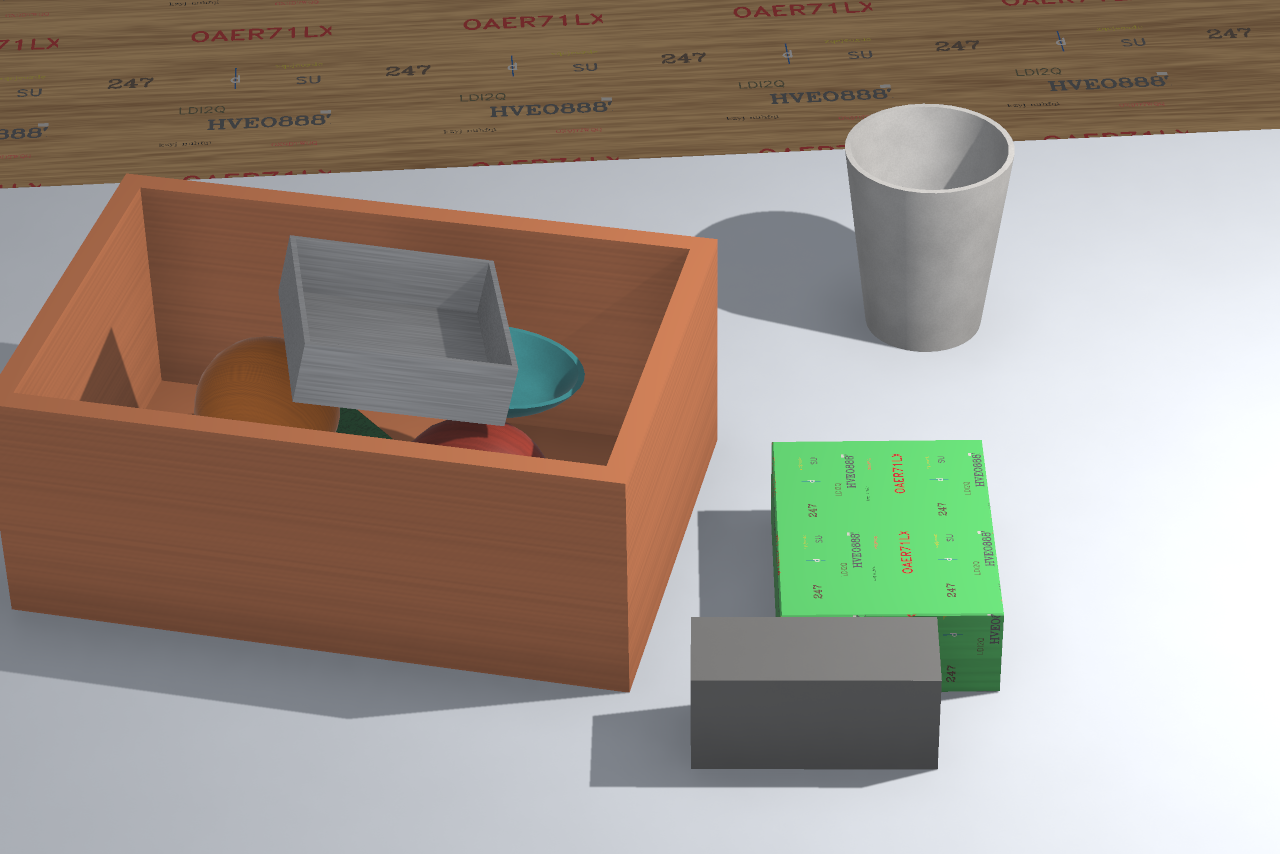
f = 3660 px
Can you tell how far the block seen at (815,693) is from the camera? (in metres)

About 1.61 m.

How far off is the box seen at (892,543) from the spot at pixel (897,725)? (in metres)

About 0.11 m.

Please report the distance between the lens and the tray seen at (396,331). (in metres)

About 1.75 m.

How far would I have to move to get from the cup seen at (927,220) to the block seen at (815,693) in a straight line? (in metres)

About 0.32 m.

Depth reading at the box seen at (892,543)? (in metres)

About 1.69 m.

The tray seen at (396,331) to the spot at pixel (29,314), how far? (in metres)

About 0.28 m.

